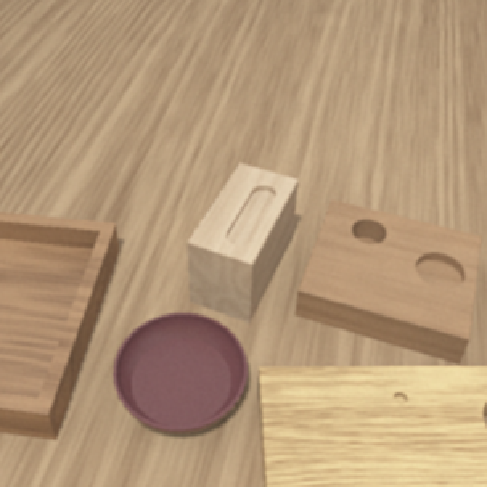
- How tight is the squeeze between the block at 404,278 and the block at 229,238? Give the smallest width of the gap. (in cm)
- 1.7 cm
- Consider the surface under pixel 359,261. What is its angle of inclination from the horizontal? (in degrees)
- 0 deg
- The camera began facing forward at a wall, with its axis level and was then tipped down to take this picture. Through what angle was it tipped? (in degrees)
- 47 deg
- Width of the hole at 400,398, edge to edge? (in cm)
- 0.6 cm
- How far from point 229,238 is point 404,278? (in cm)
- 9.7 cm
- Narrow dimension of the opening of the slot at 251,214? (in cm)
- 1.4 cm
